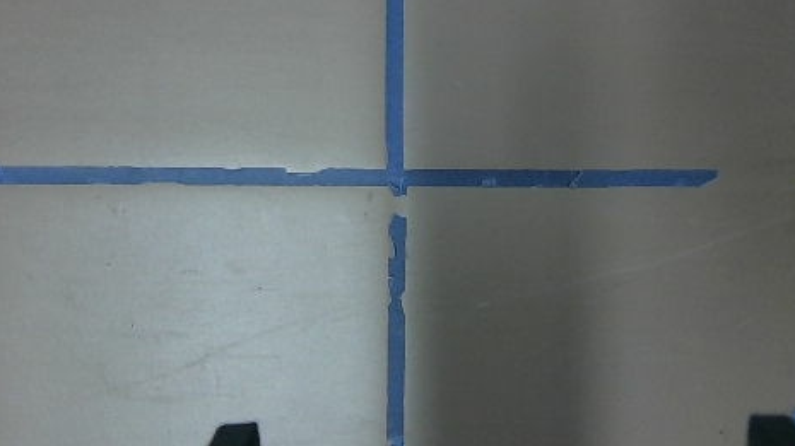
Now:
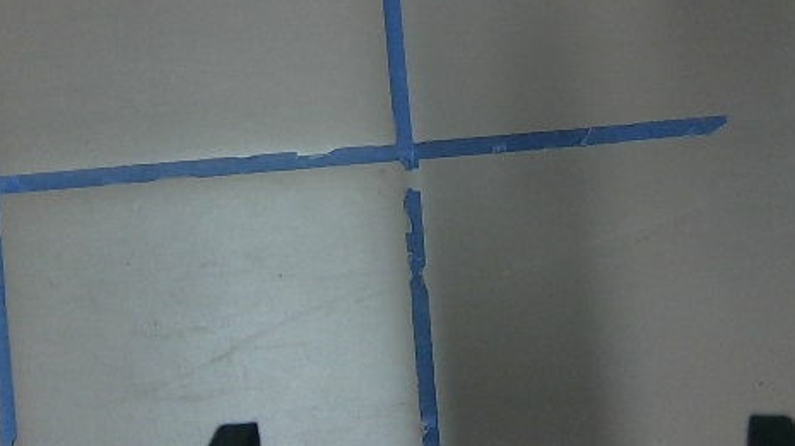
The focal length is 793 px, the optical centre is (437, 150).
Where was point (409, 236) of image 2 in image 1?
[391, 261]
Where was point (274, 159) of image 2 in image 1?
[263, 173]
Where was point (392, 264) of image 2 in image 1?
[372, 286]
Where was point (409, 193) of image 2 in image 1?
[395, 219]
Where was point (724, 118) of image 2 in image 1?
[714, 172]
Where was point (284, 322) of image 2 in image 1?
[260, 334]
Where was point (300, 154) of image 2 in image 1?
[289, 171]
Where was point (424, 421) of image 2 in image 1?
[390, 440]
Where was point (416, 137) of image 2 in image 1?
[407, 164]
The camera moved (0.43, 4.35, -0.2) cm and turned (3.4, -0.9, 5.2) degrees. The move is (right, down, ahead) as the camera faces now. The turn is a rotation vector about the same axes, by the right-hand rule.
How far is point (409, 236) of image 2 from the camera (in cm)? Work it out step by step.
Same point in image 1: (391, 261)
Lens distortion: small
With the camera's turn undone = (391, 261) rotated by (-3.4, 0.9, -5.2) degrees = (416, 312)
Parallax in y = 312 - 236 = 76 px
Pixels from centre = 312 - 150 = 162 px
Depth = (focal length · move down - pixels from centre · move ahead) / parallax = (793 · 4.35 - 162 · (-0.2)) / 76 = (3449.55 - (-32.4)) / 76 = 3481.95 / 76 = 45.8 cm
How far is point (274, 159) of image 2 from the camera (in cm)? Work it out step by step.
Same point in image 1: (263, 173)
Lens distortion: small
With the camera's turn undone = (263, 173) rotated by (-3.4, 0.9, -5.2) degrees = (280, 235)
Parallax in y = 235 - 159 = 76 px
Pixels from centre = 235 - 150 = 85 px
Depth = (focal length · move down - pixels from centre · move ahead) / parallax = (793 · 4.35 - 85 · (-0.2)) / 76 = (3449.55 - (-17)) / 76 = 3466.55 / 76 = 45.6 cm
